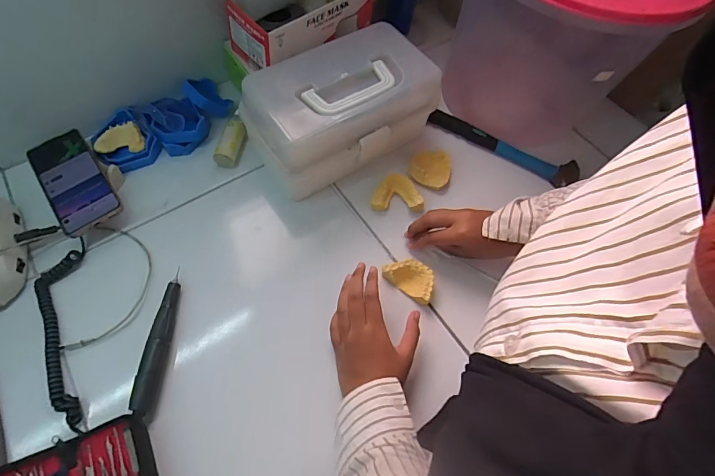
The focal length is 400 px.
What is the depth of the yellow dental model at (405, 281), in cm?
52.2
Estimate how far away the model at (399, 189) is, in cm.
58.9
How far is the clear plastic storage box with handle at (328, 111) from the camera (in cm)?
58.4
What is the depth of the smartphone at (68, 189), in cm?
54.3
